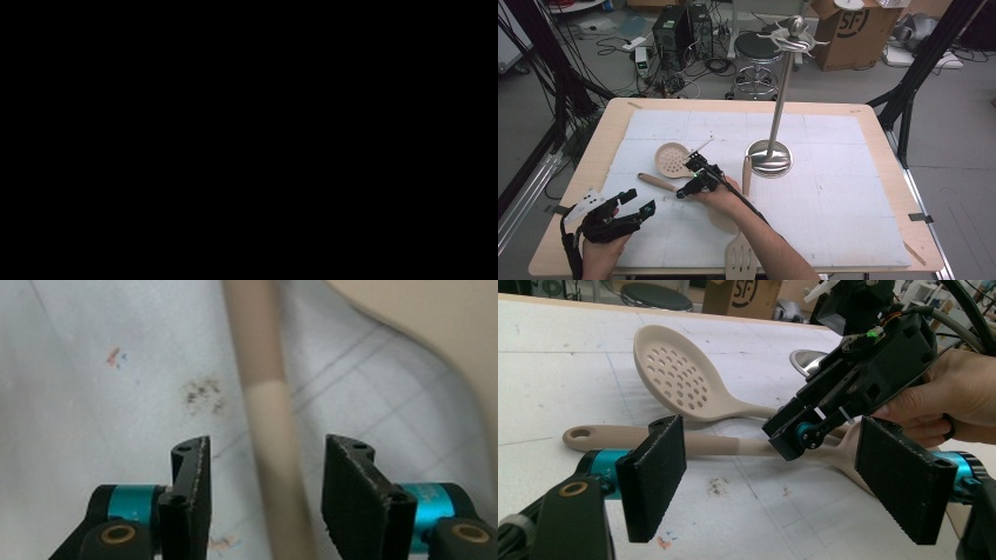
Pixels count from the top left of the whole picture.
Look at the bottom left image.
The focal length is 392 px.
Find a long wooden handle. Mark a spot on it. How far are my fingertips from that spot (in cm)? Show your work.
Where the fingertips would meet: pixel (259, 475), depth: about 11.2 cm
Long wooden handle: pixel (277, 431), depth: about 10.9 cm
Ahead = object depth - fingertip depth = 10.9 - 11.2 = -0.3 cm
Right of the fingertips: about 0.5 cm
Down from the fingertips: about -1.2 cm
Straight-line distance = sqrt(ahead^2 + right^2 + down^2) = sqrt((-0.3)^2 + 0.5^2 + (-1.2)^2) = 1.3 cm
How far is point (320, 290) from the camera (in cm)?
14.0
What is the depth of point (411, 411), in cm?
11.8
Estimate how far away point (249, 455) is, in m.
0.14
